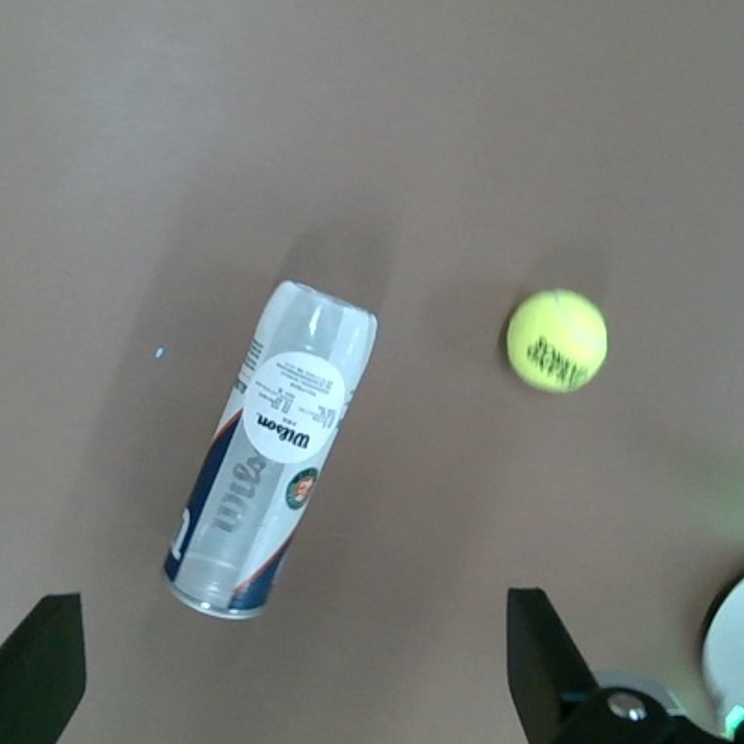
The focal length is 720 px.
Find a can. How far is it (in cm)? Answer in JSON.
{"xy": [304, 365], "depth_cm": 43.8}
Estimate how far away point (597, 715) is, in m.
0.103
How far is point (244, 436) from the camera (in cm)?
44.5
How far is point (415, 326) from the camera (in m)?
0.522
